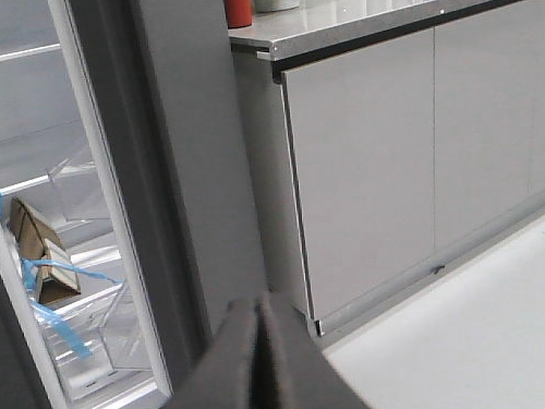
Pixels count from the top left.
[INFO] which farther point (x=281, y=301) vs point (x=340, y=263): point (x=340, y=263)
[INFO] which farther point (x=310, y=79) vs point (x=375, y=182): point (x=375, y=182)
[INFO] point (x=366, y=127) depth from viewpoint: 1.32 metres
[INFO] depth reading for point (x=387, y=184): 1.42 metres
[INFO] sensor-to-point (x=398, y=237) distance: 1.52 metres
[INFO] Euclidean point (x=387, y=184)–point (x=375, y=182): 0.05 metres
